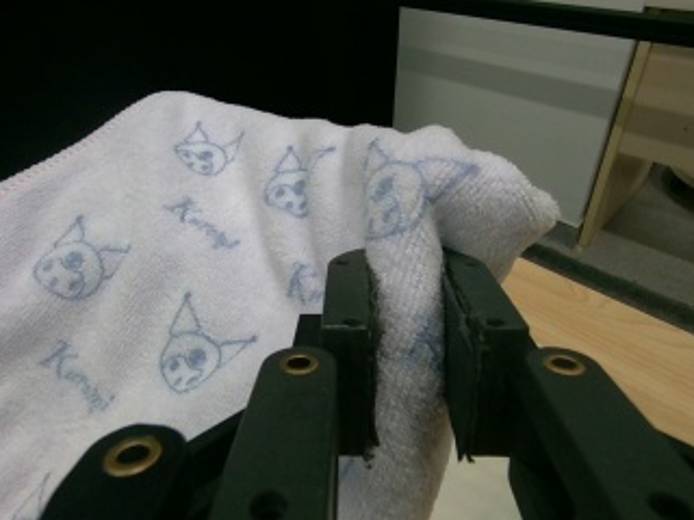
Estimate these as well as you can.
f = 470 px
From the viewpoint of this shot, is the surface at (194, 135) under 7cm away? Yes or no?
No.
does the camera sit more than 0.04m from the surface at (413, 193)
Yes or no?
Yes.
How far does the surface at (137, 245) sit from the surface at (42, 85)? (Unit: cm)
Straight line: 82.0cm.
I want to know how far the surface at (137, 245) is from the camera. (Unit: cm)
Close to 13.3cm.
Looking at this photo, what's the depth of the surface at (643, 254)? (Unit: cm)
Its depth is about 137.2cm.
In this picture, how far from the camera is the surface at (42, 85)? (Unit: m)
The camera is 0.771m from the surface at (42, 85).
